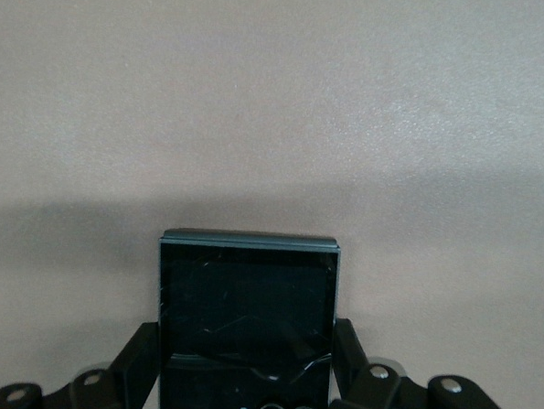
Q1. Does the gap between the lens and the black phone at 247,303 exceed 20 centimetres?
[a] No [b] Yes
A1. a

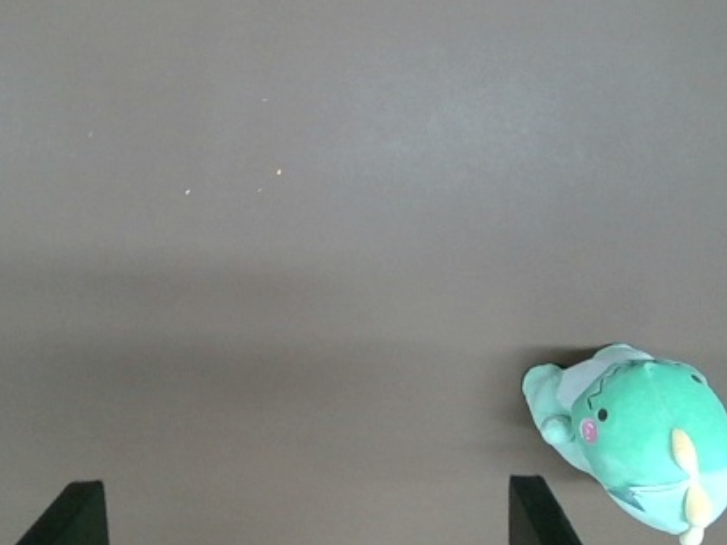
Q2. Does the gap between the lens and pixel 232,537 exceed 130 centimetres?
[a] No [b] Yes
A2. a

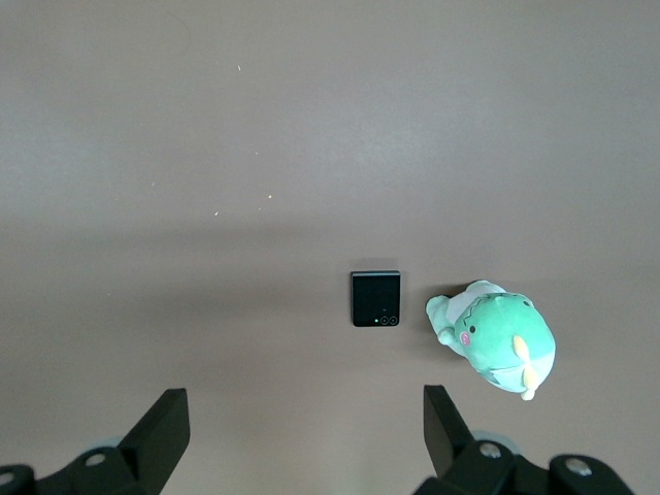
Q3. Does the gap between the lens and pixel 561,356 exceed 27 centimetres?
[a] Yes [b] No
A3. a

